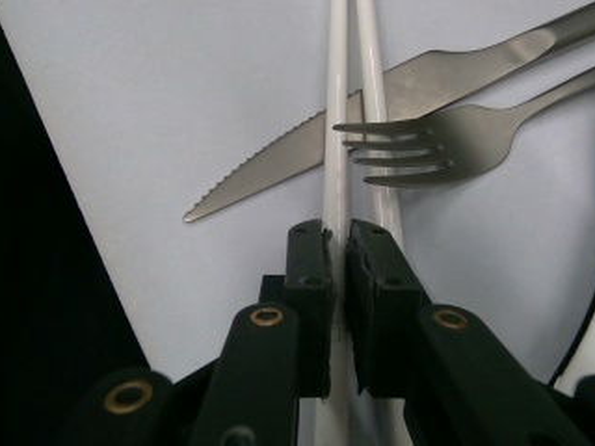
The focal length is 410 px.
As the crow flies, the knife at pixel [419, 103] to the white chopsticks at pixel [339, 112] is one inch.
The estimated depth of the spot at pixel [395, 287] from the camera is three inches.
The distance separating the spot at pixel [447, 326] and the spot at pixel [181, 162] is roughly four inches.
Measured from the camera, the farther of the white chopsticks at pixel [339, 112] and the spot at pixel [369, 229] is the white chopsticks at pixel [339, 112].
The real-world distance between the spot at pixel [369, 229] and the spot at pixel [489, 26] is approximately four inches.
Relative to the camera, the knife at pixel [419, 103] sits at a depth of five inches.
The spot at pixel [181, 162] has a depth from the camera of five inches.
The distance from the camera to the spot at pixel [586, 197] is five inches.
